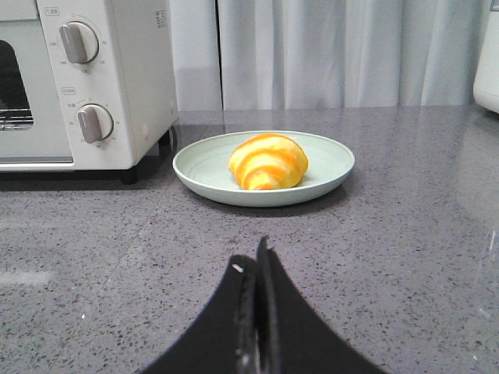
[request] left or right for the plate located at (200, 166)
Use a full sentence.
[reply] The plate located at (200, 166) is positioned to the gripper's left.
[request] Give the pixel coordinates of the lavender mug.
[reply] There isn't a lavender mug in this view.
